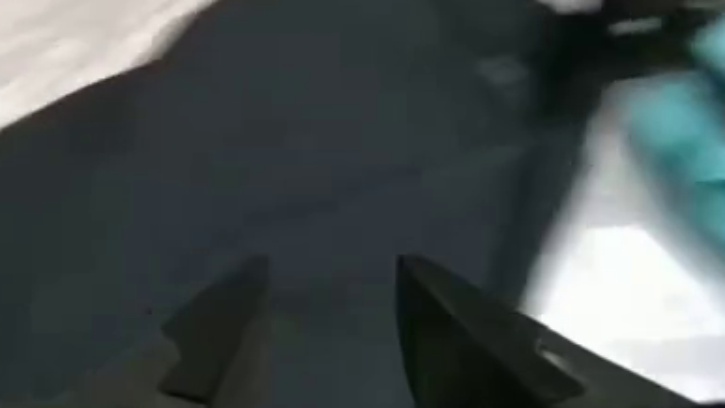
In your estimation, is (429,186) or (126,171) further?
(429,186)

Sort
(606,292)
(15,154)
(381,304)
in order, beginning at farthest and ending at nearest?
(606,292) > (381,304) > (15,154)

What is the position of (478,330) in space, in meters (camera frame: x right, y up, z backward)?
(0.014, -0.015, -0.078)

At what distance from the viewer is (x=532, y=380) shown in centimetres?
6.6

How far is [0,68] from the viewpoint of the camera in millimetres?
244

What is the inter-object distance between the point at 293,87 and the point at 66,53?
116mm

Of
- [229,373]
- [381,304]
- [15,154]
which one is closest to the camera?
[229,373]

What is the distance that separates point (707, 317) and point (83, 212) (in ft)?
1.600

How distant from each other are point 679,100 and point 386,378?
13.22 inches

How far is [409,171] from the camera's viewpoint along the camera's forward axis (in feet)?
1.172

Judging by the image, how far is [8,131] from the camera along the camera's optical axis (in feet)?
0.767

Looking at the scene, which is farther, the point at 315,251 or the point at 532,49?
the point at 532,49

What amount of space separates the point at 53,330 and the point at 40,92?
0.105m

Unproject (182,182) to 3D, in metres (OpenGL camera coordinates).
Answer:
(-0.083, 0.010, -0.272)

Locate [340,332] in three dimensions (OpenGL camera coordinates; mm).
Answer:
(-12, -64, -306)

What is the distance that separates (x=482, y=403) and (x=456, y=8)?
0.377 m

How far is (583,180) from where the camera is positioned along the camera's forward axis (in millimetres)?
471

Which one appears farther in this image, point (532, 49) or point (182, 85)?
point (532, 49)

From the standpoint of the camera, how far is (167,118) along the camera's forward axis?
0.902 feet

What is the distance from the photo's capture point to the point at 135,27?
28.8 cm

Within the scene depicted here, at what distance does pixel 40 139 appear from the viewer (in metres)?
0.240

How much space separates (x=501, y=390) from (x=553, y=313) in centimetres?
37.3

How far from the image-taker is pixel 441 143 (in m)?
0.378
